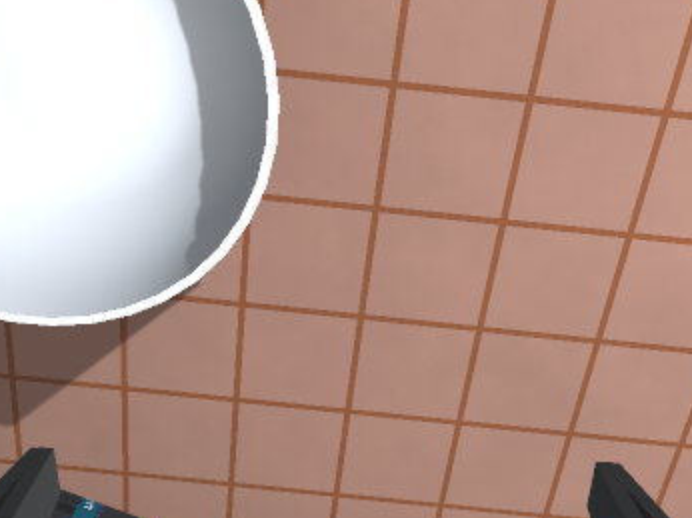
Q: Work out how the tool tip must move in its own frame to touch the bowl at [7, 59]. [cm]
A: left: 11.0 centimetres; up: 4.1 centimetres; forward: 14.8 centimetres
